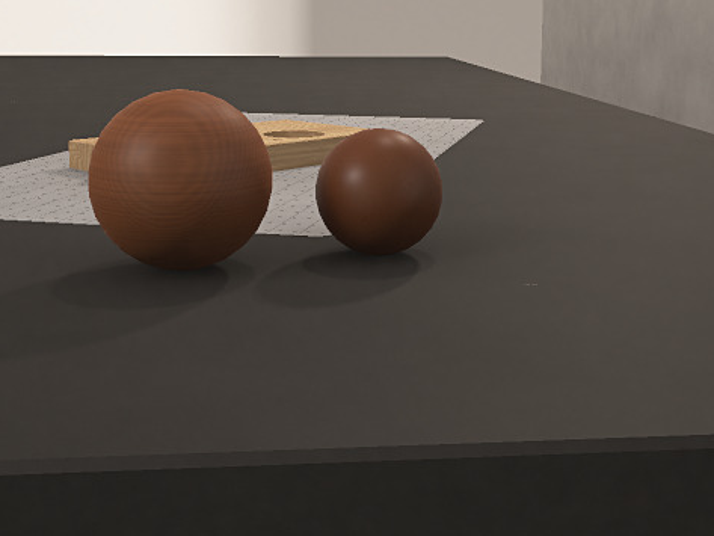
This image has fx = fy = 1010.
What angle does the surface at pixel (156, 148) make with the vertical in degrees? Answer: 27°
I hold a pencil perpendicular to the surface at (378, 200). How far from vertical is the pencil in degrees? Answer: 88°
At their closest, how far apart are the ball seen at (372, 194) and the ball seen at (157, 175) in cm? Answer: 1.6 cm
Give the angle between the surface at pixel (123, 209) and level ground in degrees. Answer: 79°
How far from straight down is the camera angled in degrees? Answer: 76°
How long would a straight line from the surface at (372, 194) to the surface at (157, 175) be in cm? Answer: 6.8 cm
